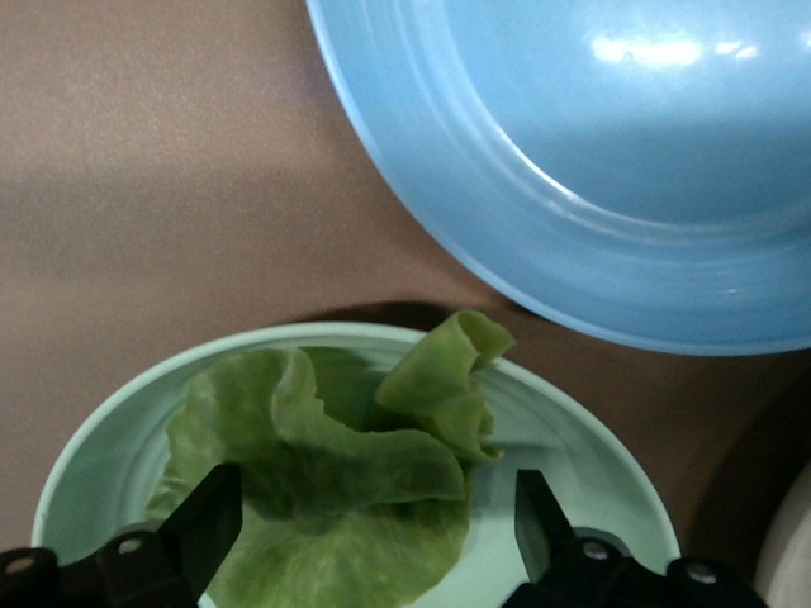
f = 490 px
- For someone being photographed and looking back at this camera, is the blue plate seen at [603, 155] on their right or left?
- left
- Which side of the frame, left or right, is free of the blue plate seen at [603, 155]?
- left
